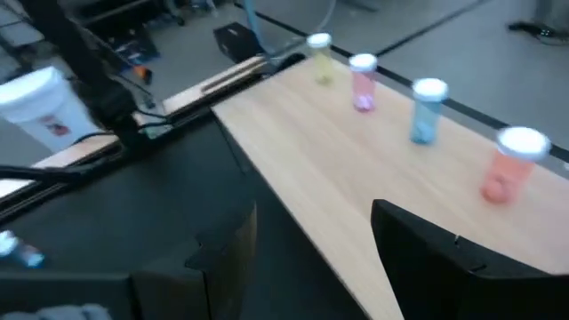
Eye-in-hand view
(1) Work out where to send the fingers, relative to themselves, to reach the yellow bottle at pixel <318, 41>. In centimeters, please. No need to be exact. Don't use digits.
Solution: Right by three centimetres, up by seven centimetres and forward by thirty centimetres.
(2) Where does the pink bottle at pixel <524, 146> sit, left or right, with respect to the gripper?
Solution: Right.
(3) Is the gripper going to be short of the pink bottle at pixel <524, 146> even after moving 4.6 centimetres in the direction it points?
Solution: Yes.
